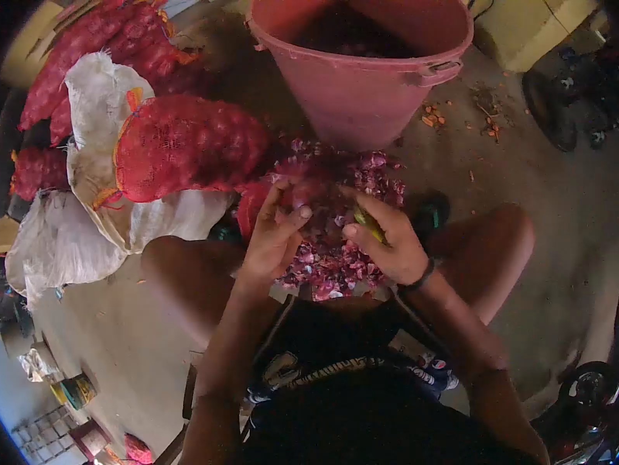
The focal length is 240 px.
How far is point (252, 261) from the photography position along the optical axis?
313 mm

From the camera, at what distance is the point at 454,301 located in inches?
10.44

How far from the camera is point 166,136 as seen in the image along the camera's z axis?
38.8cm

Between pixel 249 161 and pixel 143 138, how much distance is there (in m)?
0.304

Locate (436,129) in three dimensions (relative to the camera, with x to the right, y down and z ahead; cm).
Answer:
(49.9, -41.3, 78.9)

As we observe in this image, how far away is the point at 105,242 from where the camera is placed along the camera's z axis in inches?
32.77

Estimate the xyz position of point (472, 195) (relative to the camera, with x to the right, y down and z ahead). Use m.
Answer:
(0.632, -0.149, 0.764)

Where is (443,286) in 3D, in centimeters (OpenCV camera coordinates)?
(17.3, 6.9, 26.8)

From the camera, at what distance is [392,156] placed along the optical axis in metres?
0.798

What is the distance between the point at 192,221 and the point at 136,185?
1.120 feet

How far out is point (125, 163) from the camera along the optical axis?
0.361 m

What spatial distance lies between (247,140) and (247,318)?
0.463m

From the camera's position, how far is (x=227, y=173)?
58.1cm

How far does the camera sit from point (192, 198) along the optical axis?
682 mm

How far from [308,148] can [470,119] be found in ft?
2.389

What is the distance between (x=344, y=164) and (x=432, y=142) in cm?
38.8

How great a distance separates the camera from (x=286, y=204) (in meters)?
0.321
